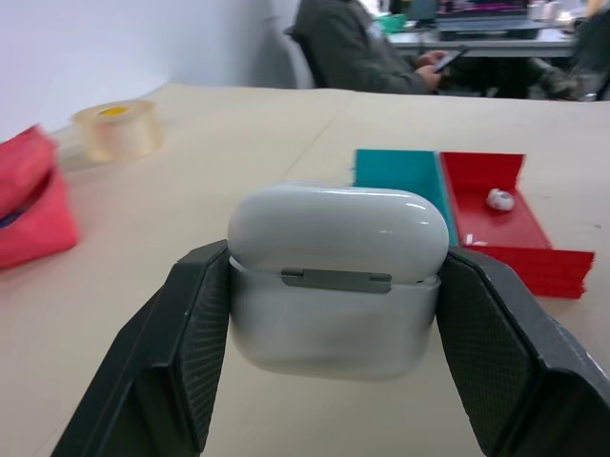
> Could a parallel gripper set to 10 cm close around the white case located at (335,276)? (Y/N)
Y
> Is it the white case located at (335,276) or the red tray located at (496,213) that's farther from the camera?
The red tray is further.
